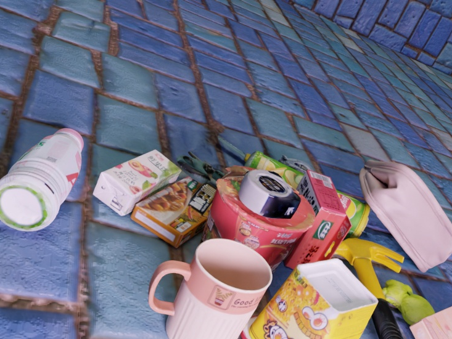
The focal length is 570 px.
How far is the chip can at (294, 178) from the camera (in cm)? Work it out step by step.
Opposite edges: (245, 154), (366, 227)
Real size across the line of sight ~ 23.6 cm
Apparent size = sqrt((366 - 245)**2 + (227 - 154)**2) = 141 px
Depth = focal length * real size / apparent size = 570 * 23.6 / 141 = 95.4 cm
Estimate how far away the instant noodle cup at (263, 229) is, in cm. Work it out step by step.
Opposite edges: (216, 183), (312, 224)
Real size across the line of sight ~ 13.9 cm
Apparent size = sqrt((312 - 216)**2 + (224 - 183)**2) = 104 px
Depth = focal length * real size / apparent size = 570 * 13.9 / 104 = 76.2 cm
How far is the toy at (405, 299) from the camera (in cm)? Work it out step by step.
Opposite edges: (388, 280), (423, 318)
Real size across the line of sight ~ 7.9 cm
Apparent size = sqrt((423 - 388)**2 + (318 - 280)**2) = 52 px
Depth = focal length * real size / apparent size = 570 * 7.9 / 52 = 86.6 cm
